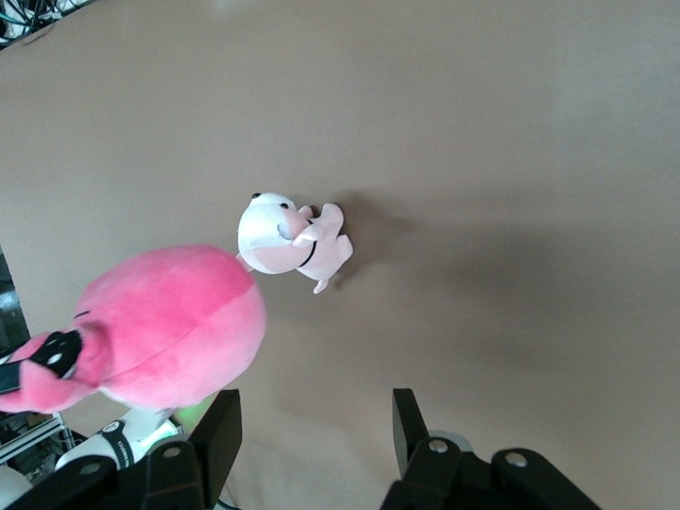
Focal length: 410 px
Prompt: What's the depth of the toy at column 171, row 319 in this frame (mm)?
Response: 362 mm.

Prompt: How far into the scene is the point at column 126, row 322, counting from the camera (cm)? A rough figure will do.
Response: 35 cm.

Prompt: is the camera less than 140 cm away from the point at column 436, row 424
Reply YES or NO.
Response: YES.

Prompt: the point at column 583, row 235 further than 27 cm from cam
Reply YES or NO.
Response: YES.

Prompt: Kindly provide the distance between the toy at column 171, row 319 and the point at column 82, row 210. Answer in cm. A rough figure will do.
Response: 88 cm.

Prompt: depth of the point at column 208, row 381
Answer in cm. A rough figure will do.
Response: 39 cm.

